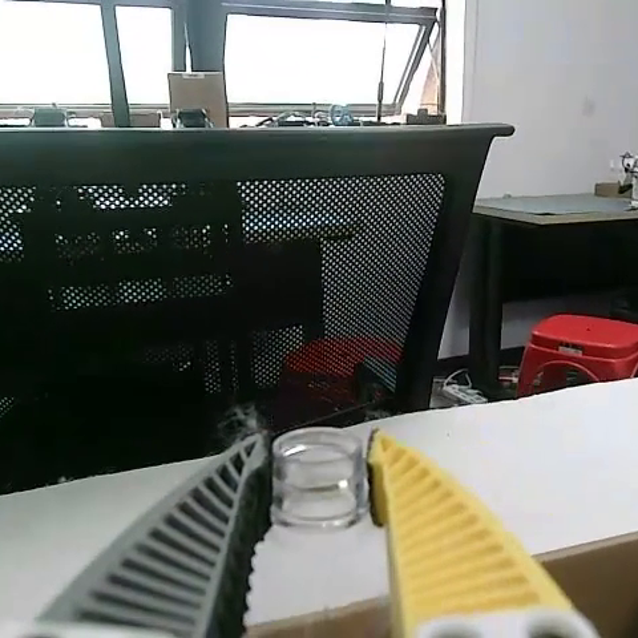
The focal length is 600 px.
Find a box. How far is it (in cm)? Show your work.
Pixel: (192, 89)
Edges: (169, 99), (225, 99)
Size in pixels = 225 − 169 = 56 px
Real size ≈ 16.7 cm
Distance = focal length × real size ÷ size in pixels = 600 × 16.7 ÷ 56 = 178.9 cm
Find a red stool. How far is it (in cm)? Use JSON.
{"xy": [605, 348], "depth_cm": 149.2}
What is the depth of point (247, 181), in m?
0.380
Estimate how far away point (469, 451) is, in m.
0.326
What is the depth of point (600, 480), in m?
0.306
